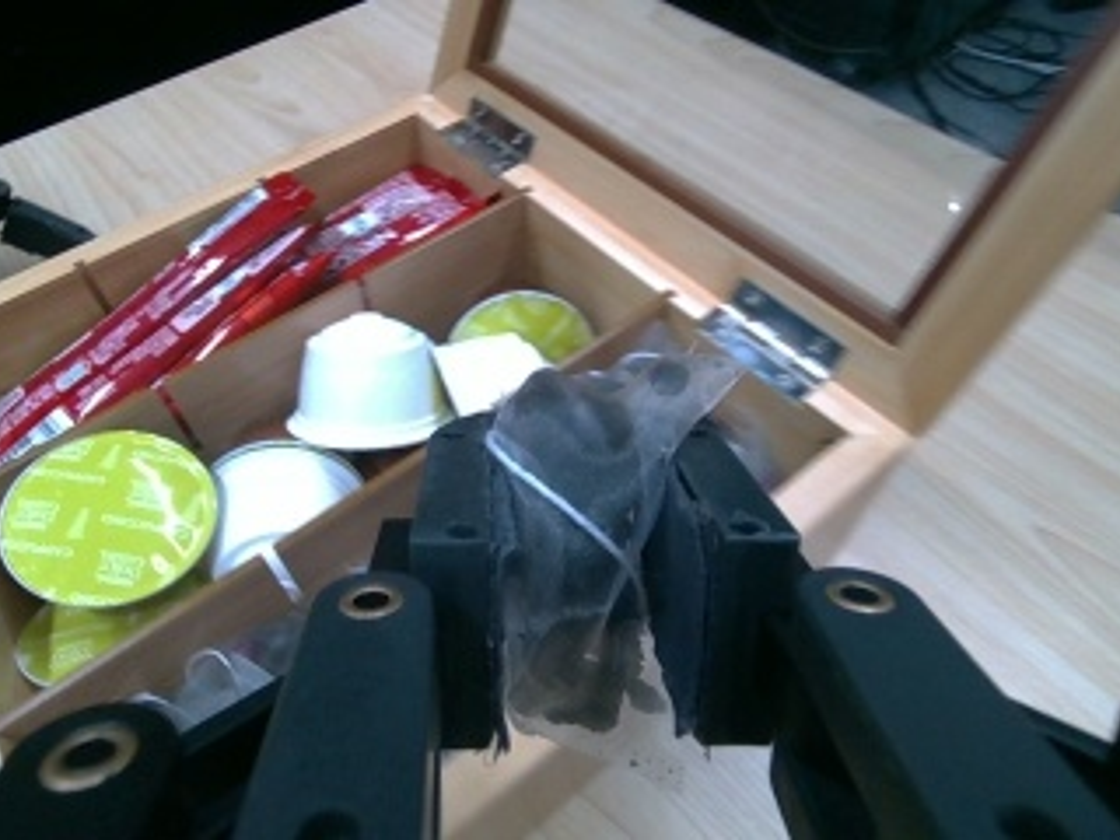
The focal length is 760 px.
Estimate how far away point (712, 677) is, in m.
0.078
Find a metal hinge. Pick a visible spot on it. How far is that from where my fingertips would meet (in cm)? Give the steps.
Where the fingertips would meet: at (563, 464), depth: about 11.2 cm
Metal hinge: at (757, 330), depth: about 22.3 cm
Ahead = object depth - fingertip depth = 22.3 - 11.2 = 11.1 cm
Right of the fingertips: about 6.6 cm
Down from the fingertips: about -3.3 cm
Total distance = sqrt(ahead^2 + right^2 + down^2) = sqrt(11.1^2 + 6.6^2 + (-3.3)^2) = 13.3 cm
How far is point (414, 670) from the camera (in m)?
0.060
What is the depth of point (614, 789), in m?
0.219
